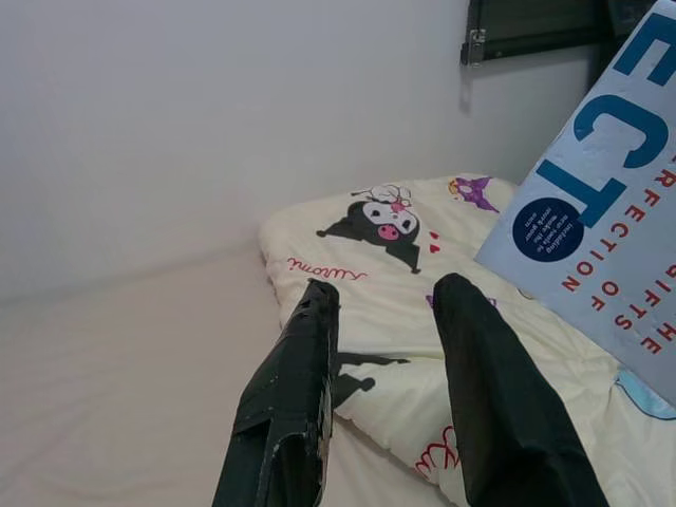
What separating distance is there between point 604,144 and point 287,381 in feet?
0.685

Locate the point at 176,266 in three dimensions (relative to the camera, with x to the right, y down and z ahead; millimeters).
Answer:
(-344, 28, 897)

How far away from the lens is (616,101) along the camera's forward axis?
20.5cm

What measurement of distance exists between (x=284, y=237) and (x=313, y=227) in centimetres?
6.0

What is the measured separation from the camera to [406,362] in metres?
0.562

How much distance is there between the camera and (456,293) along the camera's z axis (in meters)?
0.095

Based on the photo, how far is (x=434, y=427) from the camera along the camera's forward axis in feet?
1.610

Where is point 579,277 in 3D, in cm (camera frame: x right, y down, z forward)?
(12.2, 1.2, 22.1)

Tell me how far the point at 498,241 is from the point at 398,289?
49.8cm

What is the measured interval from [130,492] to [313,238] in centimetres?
49.3

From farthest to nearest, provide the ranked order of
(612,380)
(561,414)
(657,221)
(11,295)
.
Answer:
1. (11,295)
2. (612,380)
3. (657,221)
4. (561,414)

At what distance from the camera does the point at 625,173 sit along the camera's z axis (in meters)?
0.205

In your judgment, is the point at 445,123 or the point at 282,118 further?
the point at 445,123

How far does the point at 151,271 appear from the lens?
887 mm

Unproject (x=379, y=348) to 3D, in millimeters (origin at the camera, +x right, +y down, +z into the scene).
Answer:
(53, 134, 606)

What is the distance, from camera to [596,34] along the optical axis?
3.398 feet

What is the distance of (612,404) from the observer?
47.9 cm

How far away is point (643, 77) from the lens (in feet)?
0.651

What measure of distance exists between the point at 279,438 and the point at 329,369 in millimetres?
20

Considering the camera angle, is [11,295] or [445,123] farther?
[445,123]

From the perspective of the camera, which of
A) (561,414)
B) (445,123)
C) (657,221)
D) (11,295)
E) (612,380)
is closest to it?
(561,414)

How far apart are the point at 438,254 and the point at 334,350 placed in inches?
29.88
